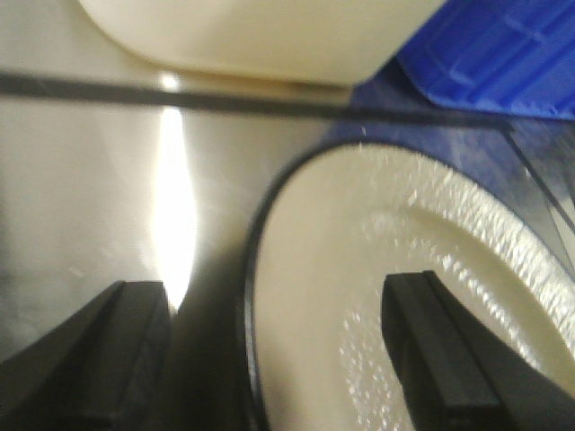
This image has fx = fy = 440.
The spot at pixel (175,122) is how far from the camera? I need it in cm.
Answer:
~24.0 cm
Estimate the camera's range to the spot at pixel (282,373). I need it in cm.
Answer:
~16.4 cm
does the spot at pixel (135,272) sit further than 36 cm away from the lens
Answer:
No
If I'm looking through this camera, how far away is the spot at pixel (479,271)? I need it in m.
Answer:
~0.231 m
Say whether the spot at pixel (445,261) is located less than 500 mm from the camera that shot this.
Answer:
Yes
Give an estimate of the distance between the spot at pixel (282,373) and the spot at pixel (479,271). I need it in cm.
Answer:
~12.5 cm
